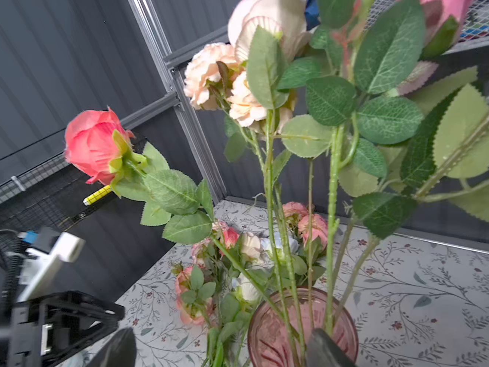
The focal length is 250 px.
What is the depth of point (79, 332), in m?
0.290
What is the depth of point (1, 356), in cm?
26.6
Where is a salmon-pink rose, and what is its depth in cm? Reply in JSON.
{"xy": [91, 147], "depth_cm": 25.2}
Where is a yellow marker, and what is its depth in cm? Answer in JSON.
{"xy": [98, 195], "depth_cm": 54.9}
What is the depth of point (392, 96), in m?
0.169
